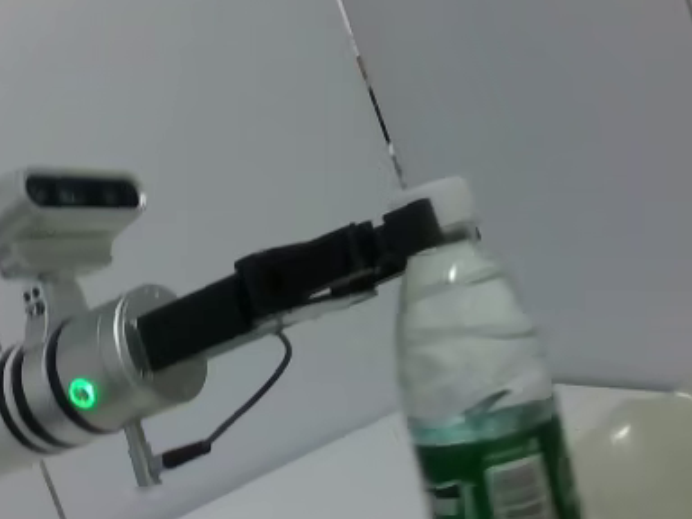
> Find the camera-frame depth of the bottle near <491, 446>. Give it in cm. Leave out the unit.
46.3
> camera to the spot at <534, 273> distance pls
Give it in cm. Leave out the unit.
92.4
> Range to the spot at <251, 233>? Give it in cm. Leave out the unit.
99.2
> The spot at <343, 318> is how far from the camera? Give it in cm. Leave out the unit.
102.4
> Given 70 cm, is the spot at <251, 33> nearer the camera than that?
nope
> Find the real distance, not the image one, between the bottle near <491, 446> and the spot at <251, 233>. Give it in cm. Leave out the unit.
55.8
